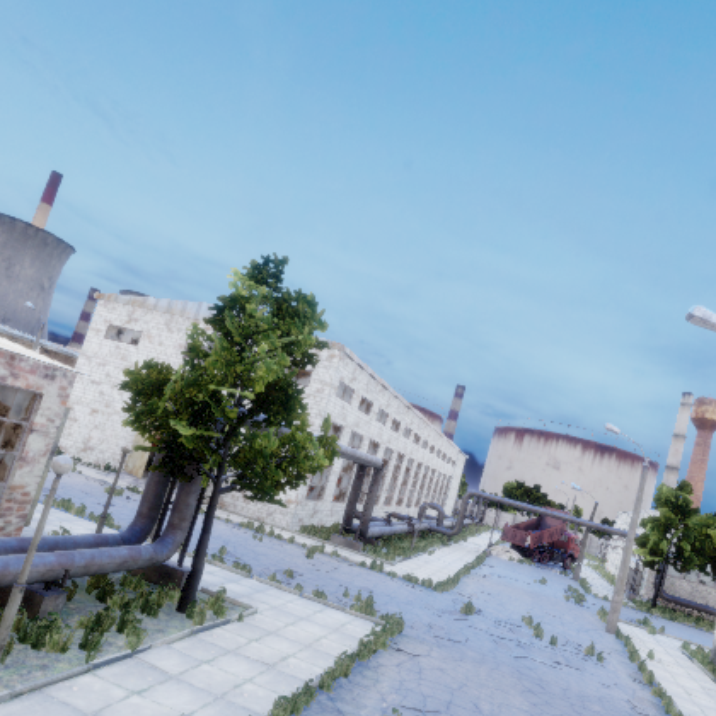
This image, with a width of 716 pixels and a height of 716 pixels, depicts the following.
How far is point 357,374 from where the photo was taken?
36.6 meters

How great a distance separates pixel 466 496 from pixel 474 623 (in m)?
28.6

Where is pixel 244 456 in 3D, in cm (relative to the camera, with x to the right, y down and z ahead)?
(-288, 264, 1426)

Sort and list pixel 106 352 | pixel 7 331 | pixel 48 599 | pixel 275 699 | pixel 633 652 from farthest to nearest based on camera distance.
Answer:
1. pixel 7 331
2. pixel 106 352
3. pixel 633 652
4. pixel 48 599
5. pixel 275 699

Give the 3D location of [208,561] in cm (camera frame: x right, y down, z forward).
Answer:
(-512, 720, 1885)

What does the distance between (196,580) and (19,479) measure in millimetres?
4990

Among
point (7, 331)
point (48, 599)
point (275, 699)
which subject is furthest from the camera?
point (7, 331)

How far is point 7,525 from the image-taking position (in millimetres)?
13801

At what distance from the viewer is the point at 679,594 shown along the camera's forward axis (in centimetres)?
4220

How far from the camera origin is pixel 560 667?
1667 centimetres

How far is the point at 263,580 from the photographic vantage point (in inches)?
710

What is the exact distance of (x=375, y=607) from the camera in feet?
59.8

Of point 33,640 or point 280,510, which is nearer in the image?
point 33,640

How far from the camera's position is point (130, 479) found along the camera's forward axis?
3402 cm

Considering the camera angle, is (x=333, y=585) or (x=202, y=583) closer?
(x=202, y=583)

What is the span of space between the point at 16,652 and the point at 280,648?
537 centimetres

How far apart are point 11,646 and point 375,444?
121 feet

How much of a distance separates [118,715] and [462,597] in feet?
63.5

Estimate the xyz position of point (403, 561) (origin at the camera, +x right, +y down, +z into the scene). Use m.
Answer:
(2.72, 12.01, 30.64)

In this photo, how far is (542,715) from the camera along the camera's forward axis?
12.2 metres

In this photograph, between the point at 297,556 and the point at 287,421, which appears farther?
the point at 297,556

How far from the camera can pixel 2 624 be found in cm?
879

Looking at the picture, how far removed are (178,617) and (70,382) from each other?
665 centimetres
